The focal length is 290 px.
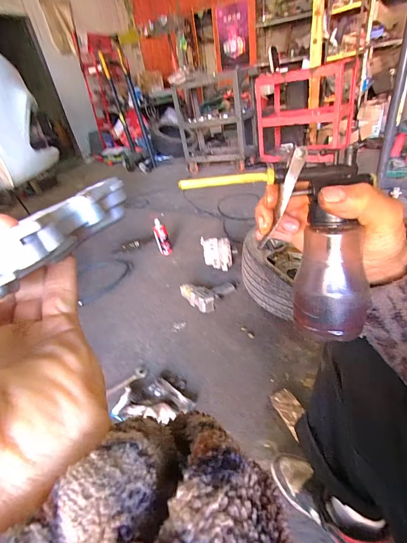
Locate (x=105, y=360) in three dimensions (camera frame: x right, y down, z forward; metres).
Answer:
(-0.353, 0.328, 1.020)

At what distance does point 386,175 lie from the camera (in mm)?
2307

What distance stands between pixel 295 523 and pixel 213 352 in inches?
20.09

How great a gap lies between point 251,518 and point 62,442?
0.05 meters

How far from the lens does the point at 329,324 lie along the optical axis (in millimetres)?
241

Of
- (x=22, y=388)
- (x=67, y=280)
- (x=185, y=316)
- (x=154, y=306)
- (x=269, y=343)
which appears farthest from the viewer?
(x=154, y=306)

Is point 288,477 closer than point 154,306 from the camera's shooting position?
Yes

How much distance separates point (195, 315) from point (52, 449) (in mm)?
1086

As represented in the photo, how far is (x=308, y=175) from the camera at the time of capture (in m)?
0.24

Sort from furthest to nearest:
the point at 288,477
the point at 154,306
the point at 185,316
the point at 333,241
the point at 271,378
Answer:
the point at 154,306, the point at 185,316, the point at 271,378, the point at 288,477, the point at 333,241

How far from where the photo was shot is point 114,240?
6.493 ft

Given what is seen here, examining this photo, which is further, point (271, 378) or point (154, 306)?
point (154, 306)

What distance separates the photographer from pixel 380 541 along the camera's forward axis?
449 mm

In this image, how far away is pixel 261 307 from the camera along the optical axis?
118.3 cm

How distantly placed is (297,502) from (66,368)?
0.75m

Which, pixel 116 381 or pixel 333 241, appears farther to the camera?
pixel 116 381

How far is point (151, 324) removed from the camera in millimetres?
1180

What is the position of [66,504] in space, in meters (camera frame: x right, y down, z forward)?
(-0.031, 0.053, 0.061)

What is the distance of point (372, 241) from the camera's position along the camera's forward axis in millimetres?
238

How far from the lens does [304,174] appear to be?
0.773 ft

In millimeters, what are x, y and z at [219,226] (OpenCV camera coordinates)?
(120, -313, 2115)

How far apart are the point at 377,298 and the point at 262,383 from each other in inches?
28.07

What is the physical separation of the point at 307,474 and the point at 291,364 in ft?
1.22
